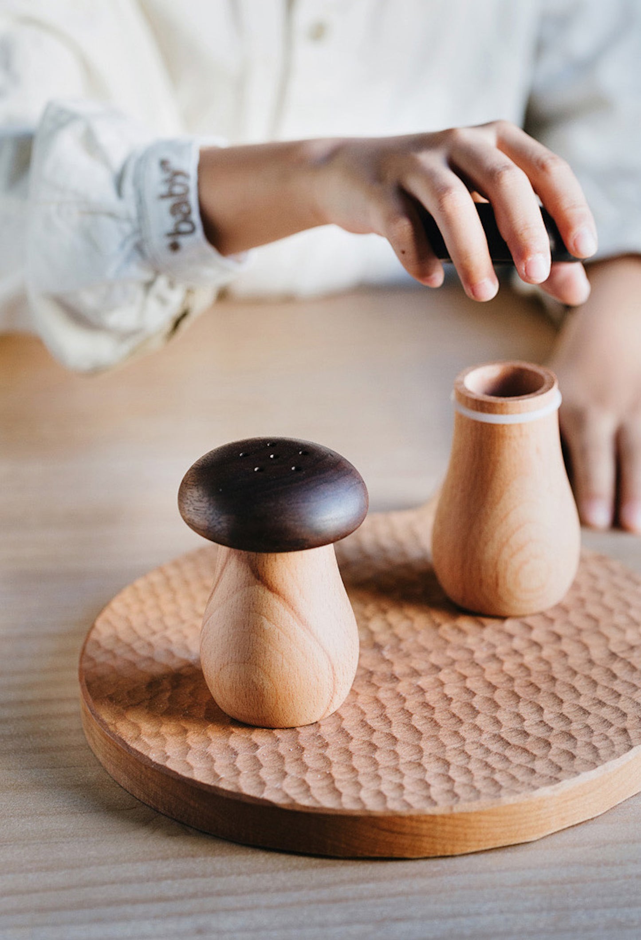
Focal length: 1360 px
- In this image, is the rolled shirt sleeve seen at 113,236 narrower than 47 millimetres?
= No
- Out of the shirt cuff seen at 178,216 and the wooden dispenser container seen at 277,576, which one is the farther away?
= shirt cuff
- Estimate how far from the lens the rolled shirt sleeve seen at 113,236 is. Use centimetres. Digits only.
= 58.2
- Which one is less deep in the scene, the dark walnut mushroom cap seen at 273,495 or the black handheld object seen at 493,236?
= dark walnut mushroom cap
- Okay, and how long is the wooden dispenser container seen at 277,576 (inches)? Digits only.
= 3.4
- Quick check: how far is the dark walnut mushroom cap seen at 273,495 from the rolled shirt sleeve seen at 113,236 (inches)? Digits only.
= 9.2
